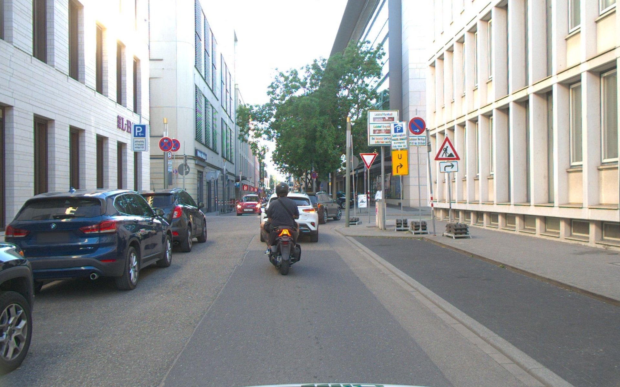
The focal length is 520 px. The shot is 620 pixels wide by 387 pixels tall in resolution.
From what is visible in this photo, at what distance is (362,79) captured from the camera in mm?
37555

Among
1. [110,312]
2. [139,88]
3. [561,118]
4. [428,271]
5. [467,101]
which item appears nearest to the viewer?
[110,312]

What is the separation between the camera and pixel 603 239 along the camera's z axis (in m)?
11.8

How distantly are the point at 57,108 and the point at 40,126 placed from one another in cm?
80

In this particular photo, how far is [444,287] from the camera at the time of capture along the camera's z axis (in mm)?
8517

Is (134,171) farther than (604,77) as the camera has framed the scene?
Yes

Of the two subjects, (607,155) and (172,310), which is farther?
(607,155)

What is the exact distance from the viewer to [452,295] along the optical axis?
784 centimetres

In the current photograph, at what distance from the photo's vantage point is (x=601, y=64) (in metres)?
11.5

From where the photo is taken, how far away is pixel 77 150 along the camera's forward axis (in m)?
17.9

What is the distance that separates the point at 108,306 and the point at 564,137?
1139cm

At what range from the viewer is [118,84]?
22671 mm

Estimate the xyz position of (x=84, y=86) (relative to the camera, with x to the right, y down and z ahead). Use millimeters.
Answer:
(-7914, -3395, 17876)

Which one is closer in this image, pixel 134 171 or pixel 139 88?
pixel 134 171

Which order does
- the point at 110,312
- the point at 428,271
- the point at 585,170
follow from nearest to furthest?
1. the point at 110,312
2. the point at 428,271
3. the point at 585,170

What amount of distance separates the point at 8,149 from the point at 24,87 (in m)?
1.67

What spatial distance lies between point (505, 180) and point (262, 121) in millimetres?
28236

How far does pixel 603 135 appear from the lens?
11.9 m

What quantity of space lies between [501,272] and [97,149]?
598 inches

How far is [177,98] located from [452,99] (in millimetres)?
22889

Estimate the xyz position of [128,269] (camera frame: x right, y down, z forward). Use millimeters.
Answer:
(-2931, 1184, 8193)

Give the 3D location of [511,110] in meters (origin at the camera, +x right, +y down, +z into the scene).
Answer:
(6.05, -2.34, 16.08)

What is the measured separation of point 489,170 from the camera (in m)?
18.4
